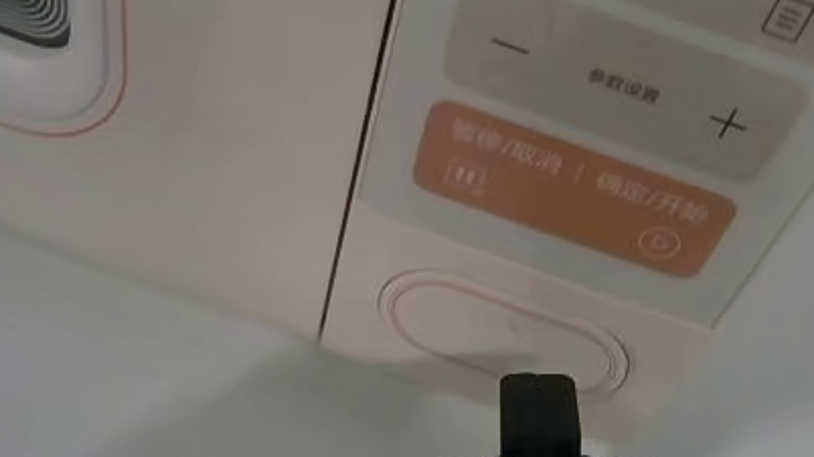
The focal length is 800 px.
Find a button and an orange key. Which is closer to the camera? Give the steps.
Button: pixel (503, 328), depth ≈ 17.6 cm
Orange key: pixel (557, 195), depth ≈ 15.0 cm
Depths: 15.0 < 17.6
Closer to the camera: orange key
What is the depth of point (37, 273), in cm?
20.3
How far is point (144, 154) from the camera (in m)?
0.170
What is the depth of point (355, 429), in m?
0.196
